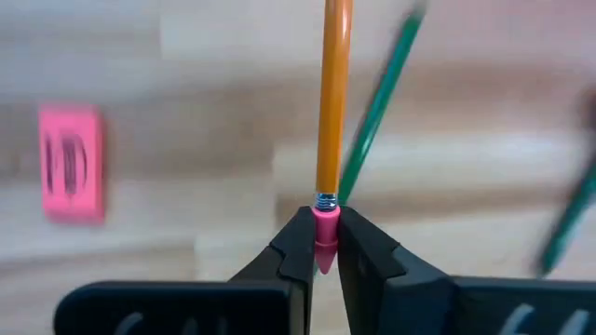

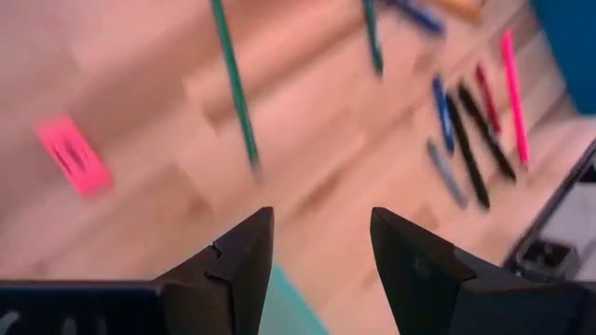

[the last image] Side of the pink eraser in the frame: left.
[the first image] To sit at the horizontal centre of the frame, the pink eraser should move right.
